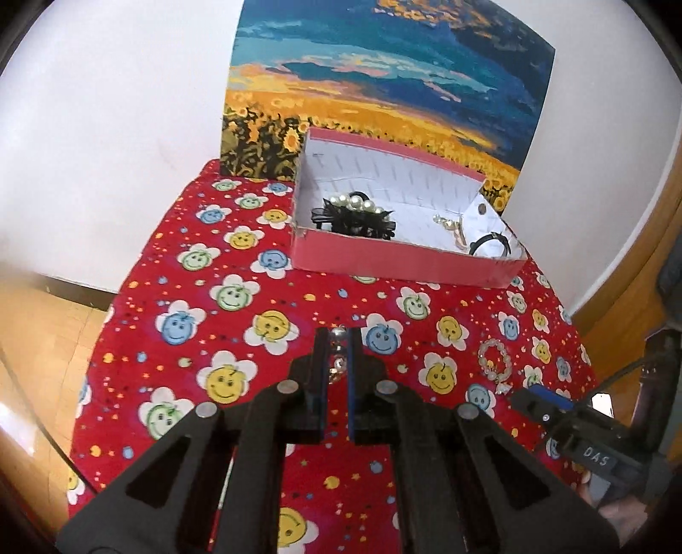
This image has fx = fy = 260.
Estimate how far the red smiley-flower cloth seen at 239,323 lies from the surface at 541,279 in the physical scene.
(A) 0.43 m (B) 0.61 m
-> A
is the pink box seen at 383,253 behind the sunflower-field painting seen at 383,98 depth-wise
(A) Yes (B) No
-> B
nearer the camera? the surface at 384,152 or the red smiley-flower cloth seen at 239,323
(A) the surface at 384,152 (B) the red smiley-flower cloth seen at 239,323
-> B
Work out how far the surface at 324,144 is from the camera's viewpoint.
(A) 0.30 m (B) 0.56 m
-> A
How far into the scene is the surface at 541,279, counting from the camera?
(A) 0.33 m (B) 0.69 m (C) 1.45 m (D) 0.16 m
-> A
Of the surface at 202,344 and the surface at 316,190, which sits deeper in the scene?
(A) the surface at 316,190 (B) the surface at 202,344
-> A
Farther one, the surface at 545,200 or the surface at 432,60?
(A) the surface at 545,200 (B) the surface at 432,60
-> A
